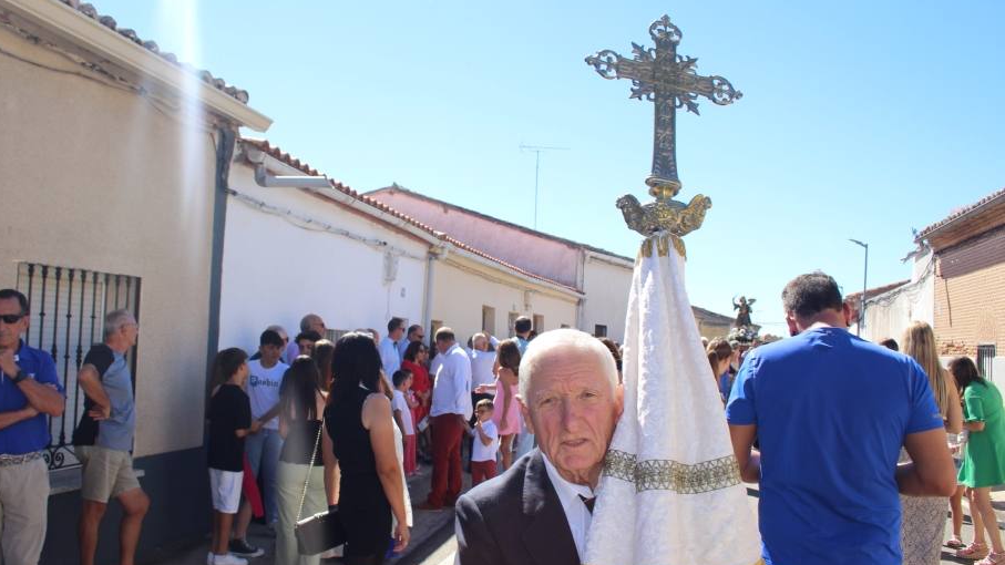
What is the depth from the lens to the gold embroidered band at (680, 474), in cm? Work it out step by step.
Edges: (603, 470), (739, 475)
Physical size parallel to the image plane ~ 30.6 cm
Size in the image = sqrt((739 - 603)**2 + (475 - 470)**2) = 136 px
Focal length ~ 840 px
Distance = focal length * physical size / size in the image = 840 * 30.6 / 136 = 189.0 cm
